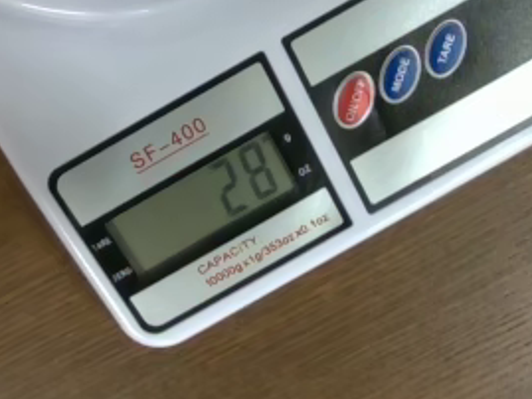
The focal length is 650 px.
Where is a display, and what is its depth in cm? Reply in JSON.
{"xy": [240, 180], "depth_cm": 18.0}
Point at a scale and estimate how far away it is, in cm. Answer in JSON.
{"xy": [258, 66], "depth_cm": 17.2}
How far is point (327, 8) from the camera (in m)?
0.17
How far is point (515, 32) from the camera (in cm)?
17.7
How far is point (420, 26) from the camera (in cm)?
17.4
